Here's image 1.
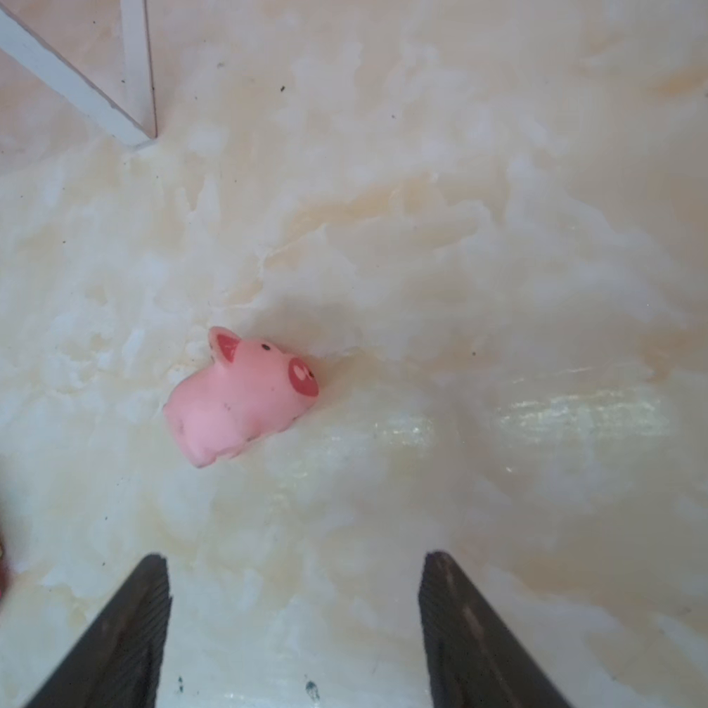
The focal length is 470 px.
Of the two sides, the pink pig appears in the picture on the left.
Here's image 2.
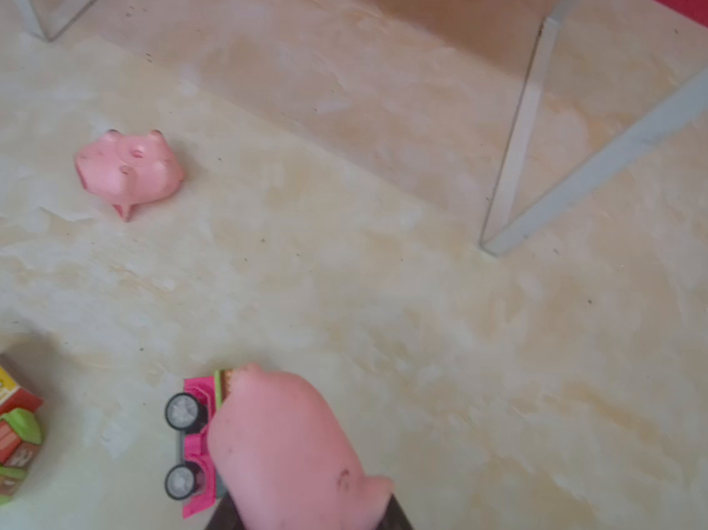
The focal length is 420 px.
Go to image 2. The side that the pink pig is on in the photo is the left.
